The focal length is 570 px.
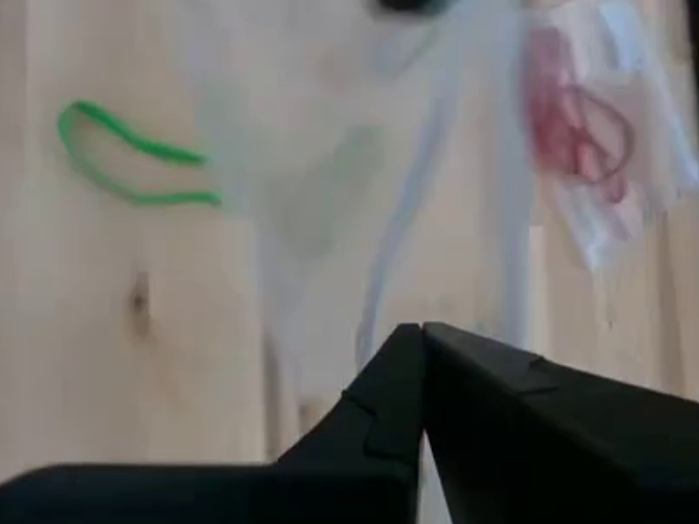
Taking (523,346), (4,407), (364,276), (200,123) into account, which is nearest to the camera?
(4,407)

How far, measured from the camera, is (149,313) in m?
0.23

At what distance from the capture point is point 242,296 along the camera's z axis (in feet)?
0.80

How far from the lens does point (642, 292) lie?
37.5cm

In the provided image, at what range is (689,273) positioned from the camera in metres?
0.40

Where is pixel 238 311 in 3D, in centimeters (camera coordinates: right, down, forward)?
(-4.7, 2.1, 24.2)

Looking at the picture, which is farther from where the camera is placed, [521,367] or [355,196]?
[355,196]

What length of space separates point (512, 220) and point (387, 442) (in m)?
0.28

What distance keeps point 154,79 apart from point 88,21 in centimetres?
3.2

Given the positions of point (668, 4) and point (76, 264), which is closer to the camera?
point (76, 264)

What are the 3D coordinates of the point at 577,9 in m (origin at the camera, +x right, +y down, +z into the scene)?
(0.153, -0.170, 0.370)

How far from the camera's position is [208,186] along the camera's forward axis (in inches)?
9.49

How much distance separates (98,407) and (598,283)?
291 millimetres

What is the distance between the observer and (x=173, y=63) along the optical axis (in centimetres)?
23.9

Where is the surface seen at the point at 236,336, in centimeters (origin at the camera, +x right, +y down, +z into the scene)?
(-4.7, 3.1, 24.1)

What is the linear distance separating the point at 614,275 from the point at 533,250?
2.88 inches

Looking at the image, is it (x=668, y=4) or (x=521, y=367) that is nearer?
(x=521, y=367)

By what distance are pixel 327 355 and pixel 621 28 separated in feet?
1.05

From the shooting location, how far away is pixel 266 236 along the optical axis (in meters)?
0.25

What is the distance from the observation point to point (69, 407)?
0.686 feet

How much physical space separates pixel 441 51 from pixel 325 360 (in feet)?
0.59

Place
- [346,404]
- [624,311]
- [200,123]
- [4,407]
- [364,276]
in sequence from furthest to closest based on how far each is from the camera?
[624,311], [364,276], [200,123], [4,407], [346,404]

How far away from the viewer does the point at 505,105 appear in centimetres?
32.9
